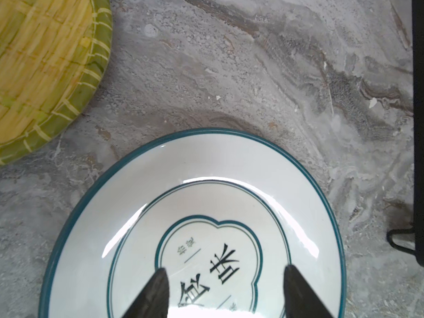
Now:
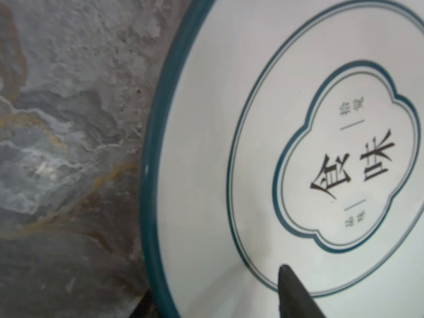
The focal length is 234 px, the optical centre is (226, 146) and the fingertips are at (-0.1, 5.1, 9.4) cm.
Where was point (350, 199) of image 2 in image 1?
[217, 300]
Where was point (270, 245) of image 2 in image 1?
out of view
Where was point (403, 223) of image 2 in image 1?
[277, 296]
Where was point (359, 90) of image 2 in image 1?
[188, 235]
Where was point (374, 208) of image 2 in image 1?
[243, 297]
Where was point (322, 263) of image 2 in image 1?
out of view
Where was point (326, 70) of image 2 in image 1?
[157, 237]
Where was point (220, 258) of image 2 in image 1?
out of view
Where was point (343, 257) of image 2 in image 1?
out of view
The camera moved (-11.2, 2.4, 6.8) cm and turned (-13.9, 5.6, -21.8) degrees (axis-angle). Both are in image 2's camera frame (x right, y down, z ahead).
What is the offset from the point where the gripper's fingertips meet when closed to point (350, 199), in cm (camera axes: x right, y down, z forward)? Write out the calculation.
Same point in image 1: (217, 300)
Lens distortion: small
Without the rotation = (217, 300) rotated by (13.9, -5.6, 21.8) degrees = (155, 215)
Disparity in x = 155 − 350 = -195 px
Pixels from centre = 155 − 226 = -71 px
Depth = (focal length × move right − pixels from centre × move ahead) ÷ disparity = (234 × (-11.2) − (-71) × 6.8) ÷ (-195) = (-2620.8 − (-482.8)) ÷ (-195) = -2138 ÷ (-195) = 11.0 cm
Right of the camera ≈ 5.9 cm
Down from the camera ≈ 2.3 cm
From the fingertips = (right, down, depth) − fingertips = (5.9, 2.3, 11.0) − (-0.1, 5.1, 9.4) = (6.0, -2.8, 1.6) cm
Would the fingertips close on that exact spot? no
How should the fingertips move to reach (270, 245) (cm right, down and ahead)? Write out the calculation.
Same point in image 1: out of view, so can't triangulate
Estimated depth ≈ 10.2 cm
Right of the camera ≈ 1.9 cm
Down from the camera ≈ 4.0 cm
From the fingertips = (right, down, depth) − fingertips = (1.9, 4.0, 10.2) − (-0.1, 5.1, 9.4) = (2.0, -1.1, 0.8) cm
Would the fingertips close on that exact spot? maybe
